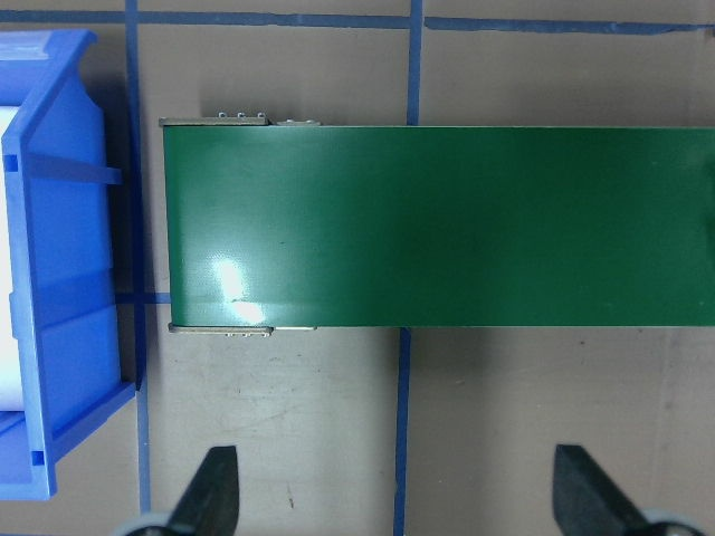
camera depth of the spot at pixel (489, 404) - 477 millimeters.
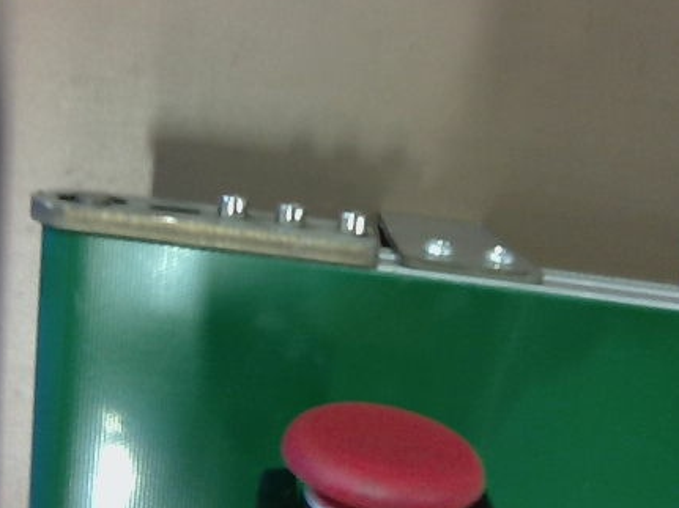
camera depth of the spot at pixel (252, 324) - 172 millimeters.
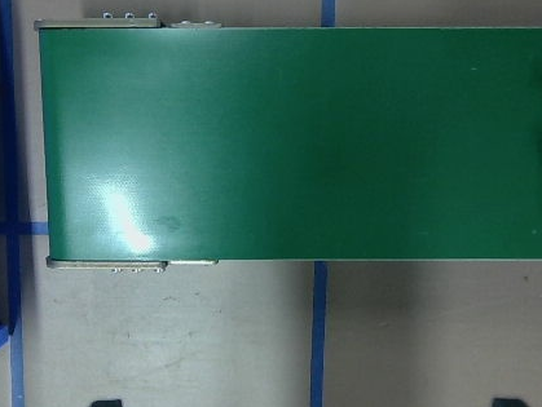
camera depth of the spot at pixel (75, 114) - 386 millimeters.
